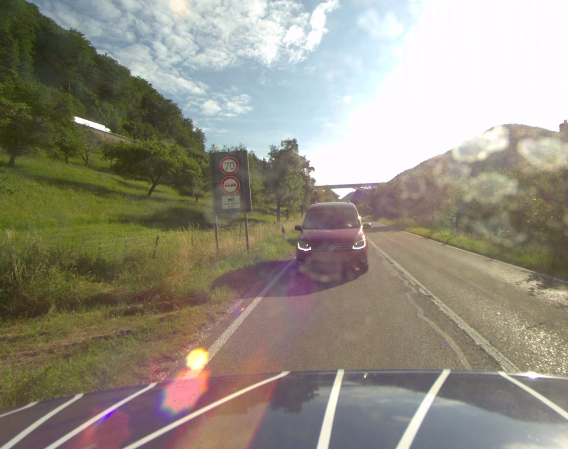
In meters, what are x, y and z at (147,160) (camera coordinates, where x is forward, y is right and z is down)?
(32.34, -12.34, -6.11)

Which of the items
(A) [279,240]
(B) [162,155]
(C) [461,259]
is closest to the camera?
(C) [461,259]

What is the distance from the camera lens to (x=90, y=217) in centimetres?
1984

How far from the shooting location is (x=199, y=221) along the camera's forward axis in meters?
27.3

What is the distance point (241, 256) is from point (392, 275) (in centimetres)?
488

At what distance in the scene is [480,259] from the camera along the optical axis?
905cm

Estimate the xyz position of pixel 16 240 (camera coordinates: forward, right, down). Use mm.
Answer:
(14599, -10214, 603)

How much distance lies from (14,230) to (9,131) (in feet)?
66.7

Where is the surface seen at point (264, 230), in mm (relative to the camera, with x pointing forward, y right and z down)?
(23001, -1091, 412)

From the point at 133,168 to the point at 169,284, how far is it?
27.8 m

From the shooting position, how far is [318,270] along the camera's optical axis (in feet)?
22.6

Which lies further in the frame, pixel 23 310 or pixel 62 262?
pixel 62 262

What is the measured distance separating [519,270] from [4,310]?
10.6m

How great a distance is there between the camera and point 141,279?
7784 millimetres

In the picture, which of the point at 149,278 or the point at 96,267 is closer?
the point at 149,278

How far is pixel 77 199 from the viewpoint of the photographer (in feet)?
83.9

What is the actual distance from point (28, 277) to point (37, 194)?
19.1m

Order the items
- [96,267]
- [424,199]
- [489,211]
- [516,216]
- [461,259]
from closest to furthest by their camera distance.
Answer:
[96,267], [461,259], [516,216], [489,211], [424,199]

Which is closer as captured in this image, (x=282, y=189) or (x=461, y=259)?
(x=461, y=259)

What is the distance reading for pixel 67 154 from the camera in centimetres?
3423

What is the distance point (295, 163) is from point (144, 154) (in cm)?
1412

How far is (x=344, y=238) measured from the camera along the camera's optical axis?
24.5 ft

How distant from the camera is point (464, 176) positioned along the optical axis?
4260cm
